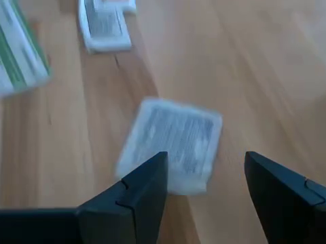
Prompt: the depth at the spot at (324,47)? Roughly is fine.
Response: Roughly 17cm

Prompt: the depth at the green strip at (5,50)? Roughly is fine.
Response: Roughly 15cm

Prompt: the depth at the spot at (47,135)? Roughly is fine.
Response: Roughly 13cm

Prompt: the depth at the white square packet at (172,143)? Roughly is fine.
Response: Roughly 13cm

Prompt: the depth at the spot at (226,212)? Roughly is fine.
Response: Roughly 11cm

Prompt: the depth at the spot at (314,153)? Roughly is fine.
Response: Roughly 13cm

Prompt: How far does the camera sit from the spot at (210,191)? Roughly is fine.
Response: Roughly 12cm

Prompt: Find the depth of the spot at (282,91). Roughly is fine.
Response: Roughly 15cm

